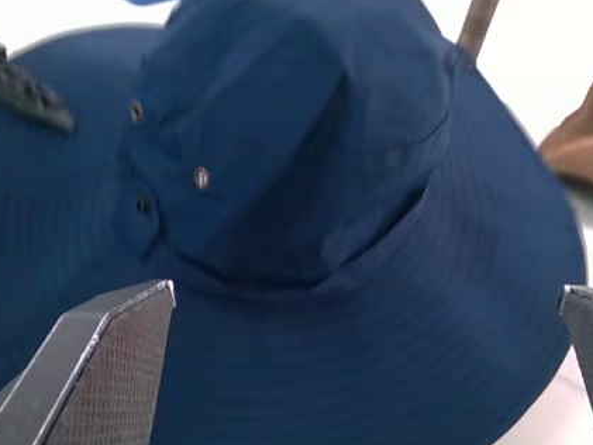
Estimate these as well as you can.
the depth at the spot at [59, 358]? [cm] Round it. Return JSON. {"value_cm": 7}
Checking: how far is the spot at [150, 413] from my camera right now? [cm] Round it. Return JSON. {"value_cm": 9}
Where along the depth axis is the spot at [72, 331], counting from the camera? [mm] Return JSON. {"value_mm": 71}
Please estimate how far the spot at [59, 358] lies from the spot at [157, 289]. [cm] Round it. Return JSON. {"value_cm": 3}
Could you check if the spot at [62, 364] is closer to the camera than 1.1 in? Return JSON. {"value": false}
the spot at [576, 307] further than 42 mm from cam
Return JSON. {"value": true}
